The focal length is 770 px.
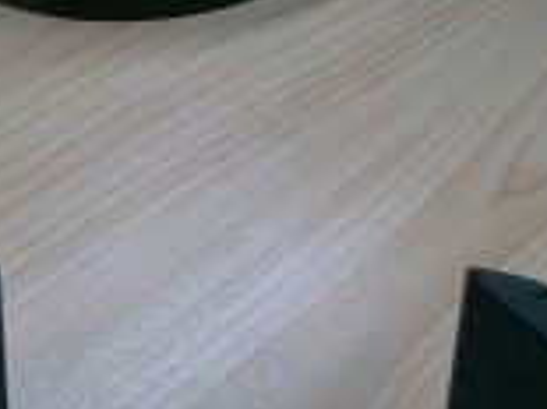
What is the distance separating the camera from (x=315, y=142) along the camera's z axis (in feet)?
0.65

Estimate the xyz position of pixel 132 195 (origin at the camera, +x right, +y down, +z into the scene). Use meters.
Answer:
(-0.033, -0.002, 0.178)

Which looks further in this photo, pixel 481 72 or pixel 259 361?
pixel 481 72

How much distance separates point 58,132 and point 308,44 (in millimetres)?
77

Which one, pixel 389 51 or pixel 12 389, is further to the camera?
pixel 389 51

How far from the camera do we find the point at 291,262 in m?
0.17

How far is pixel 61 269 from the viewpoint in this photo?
161 mm

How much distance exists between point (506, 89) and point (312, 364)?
0.10 meters

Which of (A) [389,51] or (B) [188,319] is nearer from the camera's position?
(B) [188,319]

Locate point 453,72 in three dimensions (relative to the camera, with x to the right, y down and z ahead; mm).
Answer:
(47, -35, 222)

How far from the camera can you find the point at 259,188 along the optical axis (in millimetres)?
184

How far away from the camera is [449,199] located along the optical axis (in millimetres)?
188

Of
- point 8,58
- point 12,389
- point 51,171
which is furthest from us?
point 8,58

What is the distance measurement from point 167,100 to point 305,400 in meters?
0.09

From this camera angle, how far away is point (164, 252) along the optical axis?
6.60 inches

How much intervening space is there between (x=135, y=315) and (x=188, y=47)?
0.304ft

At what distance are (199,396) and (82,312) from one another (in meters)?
0.03

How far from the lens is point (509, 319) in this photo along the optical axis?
91 millimetres

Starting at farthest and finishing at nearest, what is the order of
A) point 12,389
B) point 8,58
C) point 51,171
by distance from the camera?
point 8,58 → point 51,171 → point 12,389

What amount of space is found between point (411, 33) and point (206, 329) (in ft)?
0.39

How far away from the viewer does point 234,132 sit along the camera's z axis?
197 millimetres

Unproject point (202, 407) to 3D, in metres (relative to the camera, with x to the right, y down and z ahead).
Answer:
(-0.014, 0.039, 0.143)

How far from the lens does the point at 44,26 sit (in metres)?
0.22
